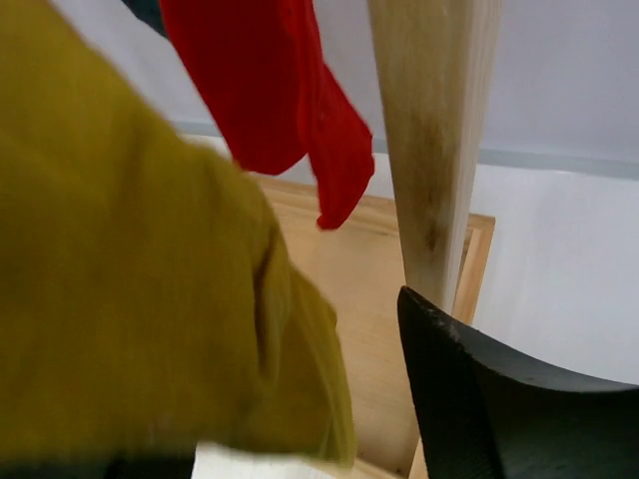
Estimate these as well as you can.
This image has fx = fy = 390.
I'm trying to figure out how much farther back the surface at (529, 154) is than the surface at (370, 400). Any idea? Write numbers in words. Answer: Four inches
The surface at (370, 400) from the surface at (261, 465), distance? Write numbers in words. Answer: Four inches
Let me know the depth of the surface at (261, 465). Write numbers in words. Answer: Thirteen inches
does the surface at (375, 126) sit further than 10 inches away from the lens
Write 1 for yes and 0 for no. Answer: 1
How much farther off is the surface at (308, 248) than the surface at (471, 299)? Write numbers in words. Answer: Four inches
